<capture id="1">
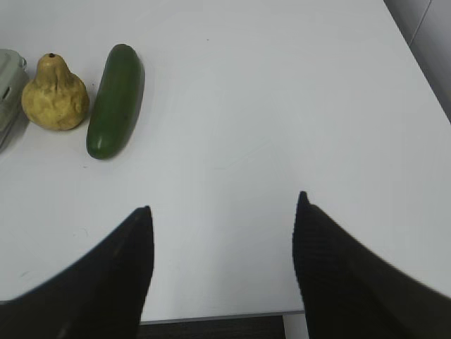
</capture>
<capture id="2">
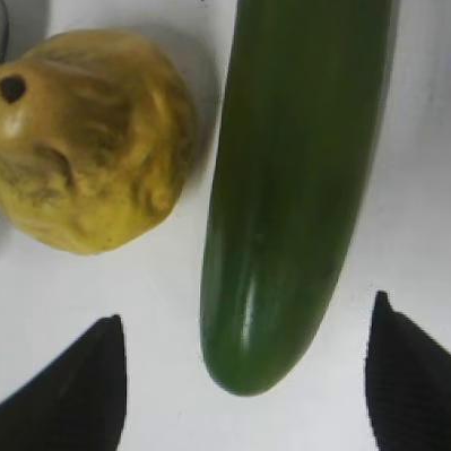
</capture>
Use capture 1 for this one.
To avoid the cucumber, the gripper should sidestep right.
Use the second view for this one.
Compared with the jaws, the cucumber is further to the right in the image.
